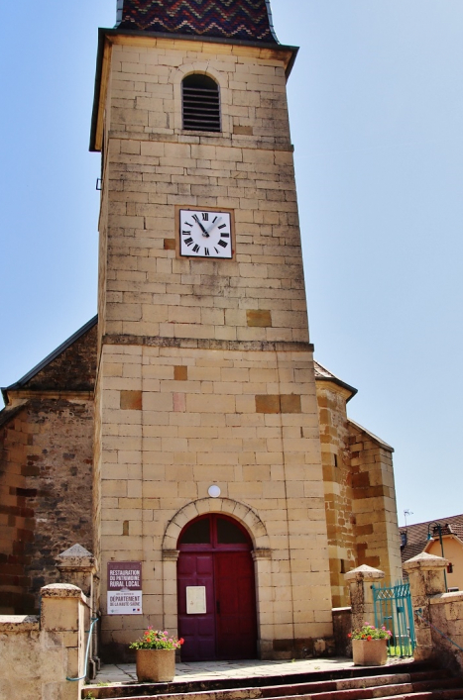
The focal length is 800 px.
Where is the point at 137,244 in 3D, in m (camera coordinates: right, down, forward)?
(-1.84, -2.06, 15.68)

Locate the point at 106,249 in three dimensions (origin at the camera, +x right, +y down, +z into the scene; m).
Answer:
(-2.45, -1.97, 15.72)

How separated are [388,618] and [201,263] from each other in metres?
7.45

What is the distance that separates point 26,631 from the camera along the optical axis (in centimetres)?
773

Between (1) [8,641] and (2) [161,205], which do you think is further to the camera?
(2) [161,205]

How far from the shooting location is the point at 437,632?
11405 mm

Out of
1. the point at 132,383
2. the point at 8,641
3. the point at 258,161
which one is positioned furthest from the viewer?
the point at 258,161

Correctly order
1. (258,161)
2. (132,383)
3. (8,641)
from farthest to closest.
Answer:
1. (258,161)
2. (132,383)
3. (8,641)

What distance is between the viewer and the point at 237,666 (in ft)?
39.5

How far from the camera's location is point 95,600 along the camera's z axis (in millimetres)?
12928

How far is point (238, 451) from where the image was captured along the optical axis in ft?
48.2

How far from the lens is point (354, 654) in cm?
1130

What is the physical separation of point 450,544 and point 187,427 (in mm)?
20737

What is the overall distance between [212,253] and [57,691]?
32.7ft

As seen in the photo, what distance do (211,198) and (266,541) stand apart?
6.98 m

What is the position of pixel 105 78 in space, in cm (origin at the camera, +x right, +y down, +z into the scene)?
(-289, -618, 1858)

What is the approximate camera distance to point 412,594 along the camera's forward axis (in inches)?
470

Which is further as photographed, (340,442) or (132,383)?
(340,442)

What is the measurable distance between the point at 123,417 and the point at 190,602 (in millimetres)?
3486

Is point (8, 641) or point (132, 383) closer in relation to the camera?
point (8, 641)

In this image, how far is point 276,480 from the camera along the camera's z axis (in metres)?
14.7

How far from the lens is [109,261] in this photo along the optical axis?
50.3 feet

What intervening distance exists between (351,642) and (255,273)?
7249mm
